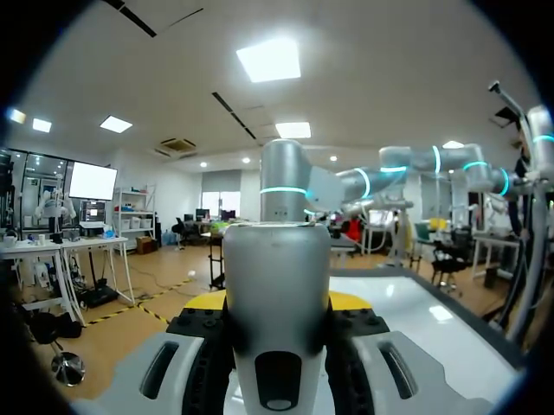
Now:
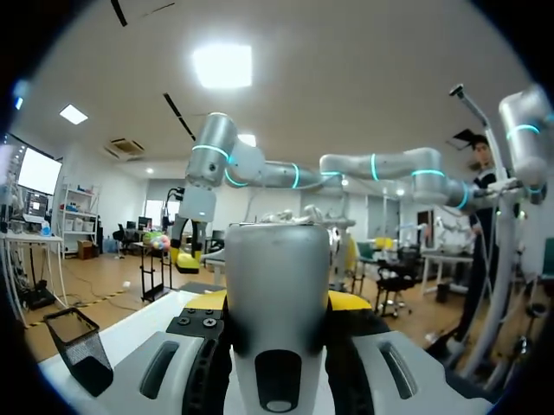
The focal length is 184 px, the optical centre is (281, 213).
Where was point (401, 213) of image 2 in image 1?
[453, 192]
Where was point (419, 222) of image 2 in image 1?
[470, 203]
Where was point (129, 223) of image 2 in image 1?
[186, 216]
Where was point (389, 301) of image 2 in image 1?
[443, 282]
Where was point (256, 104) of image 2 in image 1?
[307, 93]
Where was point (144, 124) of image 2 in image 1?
[194, 123]
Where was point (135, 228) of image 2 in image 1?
[193, 220]
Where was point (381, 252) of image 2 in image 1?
[435, 234]
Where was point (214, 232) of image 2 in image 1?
hidden
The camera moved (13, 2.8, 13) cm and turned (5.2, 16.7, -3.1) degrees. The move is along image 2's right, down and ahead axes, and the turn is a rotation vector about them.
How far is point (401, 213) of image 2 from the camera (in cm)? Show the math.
Match in image 1: (453, 192)
Lens distortion: too large to triangulate
Depth: about 443.0 cm
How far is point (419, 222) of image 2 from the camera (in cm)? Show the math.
Match in image 1: (470, 203)
Lens distortion: too large to triangulate
Depth: about 432.6 cm
